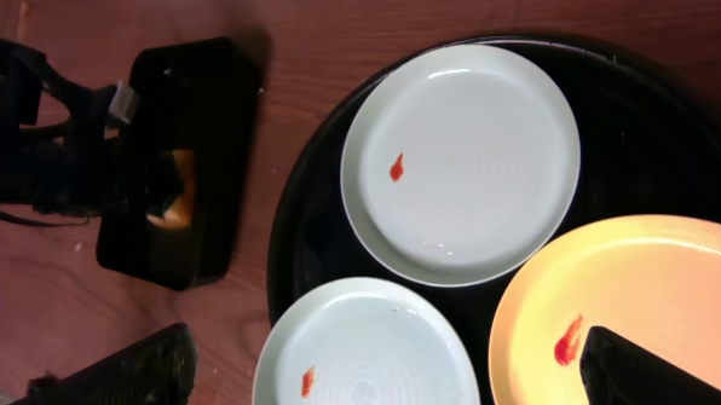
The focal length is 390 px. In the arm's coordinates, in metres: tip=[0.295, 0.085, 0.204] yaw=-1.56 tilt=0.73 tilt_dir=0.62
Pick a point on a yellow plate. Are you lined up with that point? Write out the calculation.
Yellow plate: at (661, 272)
Spot straight below the gripper: (514, 306)
Gap right in the image ≈ 0.085 m
Gap up in the image ≈ 0.023 m
Image right, in the arm's axes = (cos(yaw), sin(yaw)) = (cos(-1.56), sin(-1.56)) = (0.011, -1.000)
Image up, in the arm's axes = (-sin(yaw), cos(yaw)) = (1.000, 0.011)
Move = gap right · image right + gap up · image up = 0.085 · (0.011, -1.000) + 0.023 · (1.000, 0.011) = (0.024, -0.085) m
Target = tip + move = (0.295, 0.085) + (0.024, -0.085) = (0.319, 0.000) m
Length of the move = √(0.024² + (-0.085)²) = 0.088 m
Lined up (within 0.02 m)? 0.088 ≥ 0.02, so no
